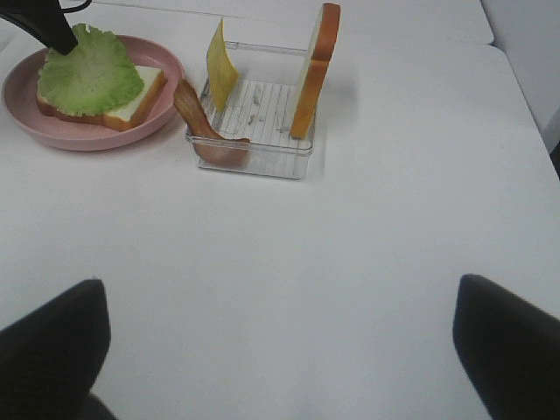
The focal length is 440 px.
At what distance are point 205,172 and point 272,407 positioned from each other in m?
0.249

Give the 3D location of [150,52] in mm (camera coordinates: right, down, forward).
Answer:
(-173, -189, 587)

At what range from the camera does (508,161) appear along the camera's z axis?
1.682 ft

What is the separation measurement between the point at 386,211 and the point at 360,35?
348 mm

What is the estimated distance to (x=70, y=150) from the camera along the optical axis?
49.1 centimetres

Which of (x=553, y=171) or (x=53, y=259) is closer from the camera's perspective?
(x=53, y=259)

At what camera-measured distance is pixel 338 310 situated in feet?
1.249

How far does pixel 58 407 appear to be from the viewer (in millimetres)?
95

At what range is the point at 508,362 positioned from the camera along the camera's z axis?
0.097 metres

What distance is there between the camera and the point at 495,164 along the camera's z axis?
50.9cm

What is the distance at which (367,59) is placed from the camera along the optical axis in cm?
64.1

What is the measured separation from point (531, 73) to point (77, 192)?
57.9 cm

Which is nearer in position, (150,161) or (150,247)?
(150,247)

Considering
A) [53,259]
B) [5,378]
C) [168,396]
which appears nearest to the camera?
[5,378]

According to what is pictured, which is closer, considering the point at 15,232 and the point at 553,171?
the point at 15,232

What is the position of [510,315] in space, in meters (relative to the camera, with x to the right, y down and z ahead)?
(0.050, 0.026, 0.096)

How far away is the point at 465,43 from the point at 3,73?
2.158ft

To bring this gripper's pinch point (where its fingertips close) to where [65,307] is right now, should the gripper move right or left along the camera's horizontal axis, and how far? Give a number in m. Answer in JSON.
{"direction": "left", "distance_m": 0.048}

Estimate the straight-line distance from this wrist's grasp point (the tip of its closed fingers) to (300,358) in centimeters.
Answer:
25.3

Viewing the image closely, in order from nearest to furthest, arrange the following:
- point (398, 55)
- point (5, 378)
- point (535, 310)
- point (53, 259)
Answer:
point (5, 378) < point (535, 310) < point (53, 259) < point (398, 55)

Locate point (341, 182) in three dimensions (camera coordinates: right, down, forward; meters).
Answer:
(0.068, -0.013, 0.479)

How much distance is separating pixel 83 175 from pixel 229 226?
0.559 ft

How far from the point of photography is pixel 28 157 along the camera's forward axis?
1.577ft

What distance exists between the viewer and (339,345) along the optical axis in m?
0.361

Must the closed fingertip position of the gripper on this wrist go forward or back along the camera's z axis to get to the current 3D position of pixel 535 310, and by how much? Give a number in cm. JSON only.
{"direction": "back", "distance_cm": 2.3}

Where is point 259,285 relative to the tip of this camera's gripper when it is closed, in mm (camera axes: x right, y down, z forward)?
(-19, 51, 272)

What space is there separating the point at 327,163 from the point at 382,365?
22.8 cm
